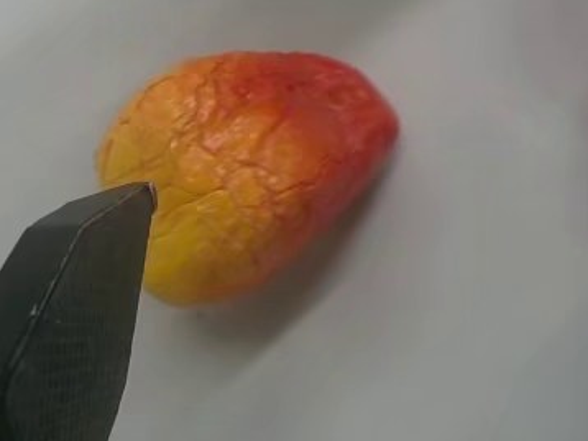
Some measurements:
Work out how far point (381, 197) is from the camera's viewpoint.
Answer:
0.152 m.
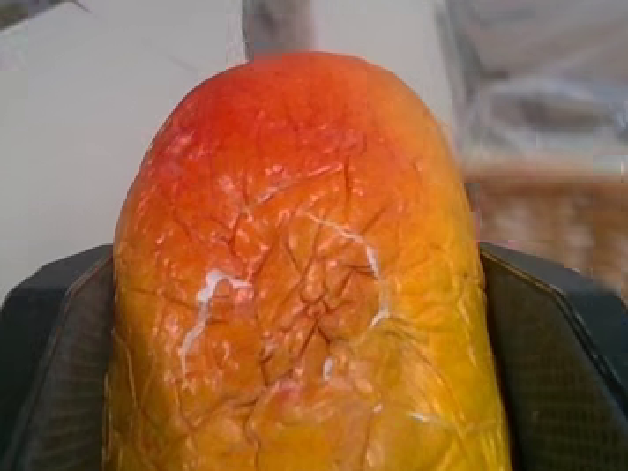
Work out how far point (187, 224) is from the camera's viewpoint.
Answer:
0.081 m.
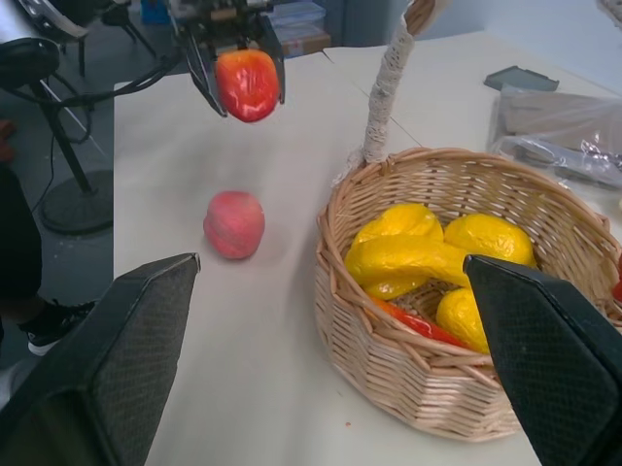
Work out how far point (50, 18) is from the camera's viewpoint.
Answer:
0.307 m.
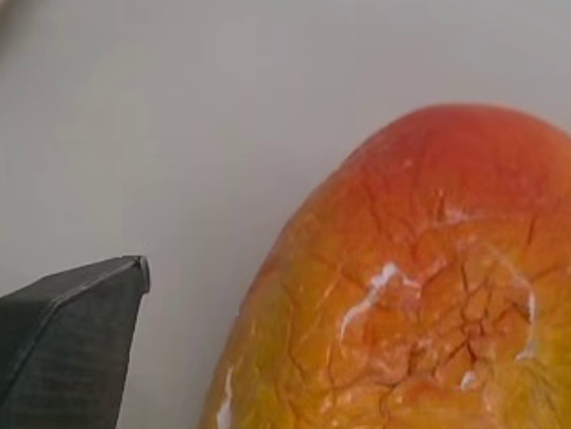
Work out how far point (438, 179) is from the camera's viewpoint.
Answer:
0.090 m.
